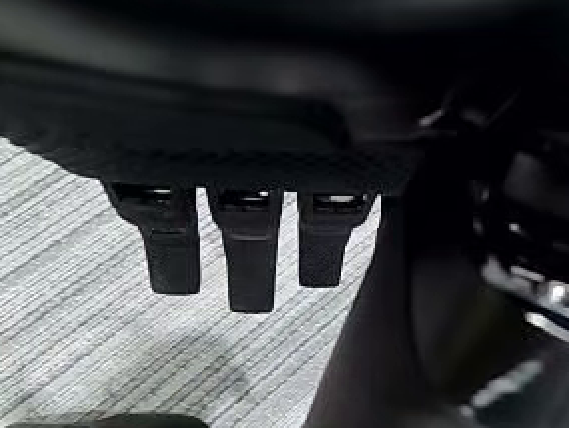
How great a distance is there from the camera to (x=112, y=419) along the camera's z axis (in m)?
0.521

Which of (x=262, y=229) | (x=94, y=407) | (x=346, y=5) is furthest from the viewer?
(x=94, y=407)

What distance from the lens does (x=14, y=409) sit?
1.762 ft

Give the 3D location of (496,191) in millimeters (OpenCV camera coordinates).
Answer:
(23, -2, 65)

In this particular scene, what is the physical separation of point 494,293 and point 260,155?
1.26 inches

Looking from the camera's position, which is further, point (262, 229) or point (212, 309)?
point (212, 309)

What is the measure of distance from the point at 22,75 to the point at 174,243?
0.258 feet

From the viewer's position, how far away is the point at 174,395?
22.33 inches

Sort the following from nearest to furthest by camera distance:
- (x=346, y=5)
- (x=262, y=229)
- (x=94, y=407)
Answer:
(x=346, y=5), (x=262, y=229), (x=94, y=407)

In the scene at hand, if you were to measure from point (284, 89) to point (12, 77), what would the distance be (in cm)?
2.6

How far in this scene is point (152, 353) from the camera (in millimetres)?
574

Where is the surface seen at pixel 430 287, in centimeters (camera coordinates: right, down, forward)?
(1.7, 0.8, 6.7)

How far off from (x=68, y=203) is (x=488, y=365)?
580 millimetres

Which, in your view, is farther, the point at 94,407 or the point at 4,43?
the point at 94,407

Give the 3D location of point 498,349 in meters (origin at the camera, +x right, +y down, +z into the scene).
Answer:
(0.023, 0.014, 0.062)

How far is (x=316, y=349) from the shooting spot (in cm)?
60.7

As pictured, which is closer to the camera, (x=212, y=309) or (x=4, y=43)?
(x=4, y=43)

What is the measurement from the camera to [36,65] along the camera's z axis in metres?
0.062

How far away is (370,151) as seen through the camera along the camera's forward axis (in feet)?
0.234

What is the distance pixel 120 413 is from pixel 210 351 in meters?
0.100

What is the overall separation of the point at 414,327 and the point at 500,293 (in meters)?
0.011

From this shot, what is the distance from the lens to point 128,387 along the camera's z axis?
0.561 meters

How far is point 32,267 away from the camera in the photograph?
22.58 inches
